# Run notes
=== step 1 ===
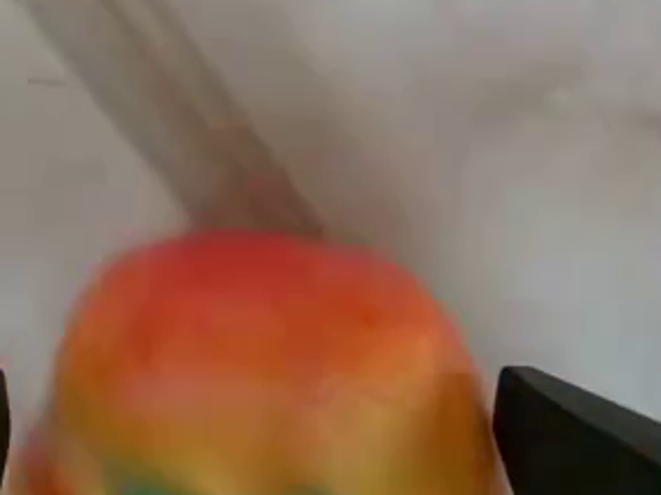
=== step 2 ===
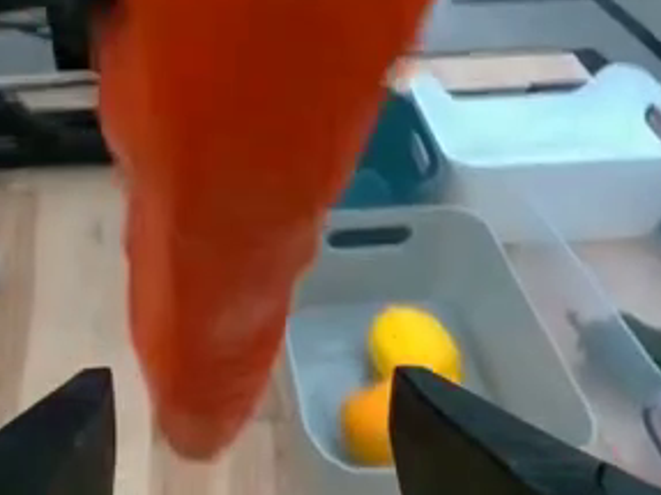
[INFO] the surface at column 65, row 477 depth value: 71 mm.
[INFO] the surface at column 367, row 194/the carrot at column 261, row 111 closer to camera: The carrot at column 261, row 111.
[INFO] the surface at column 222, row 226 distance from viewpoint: 93 mm.
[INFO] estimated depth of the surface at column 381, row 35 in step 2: 82 mm.
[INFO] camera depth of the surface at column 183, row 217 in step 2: 91 mm.
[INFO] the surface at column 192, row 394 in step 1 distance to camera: 100 mm.
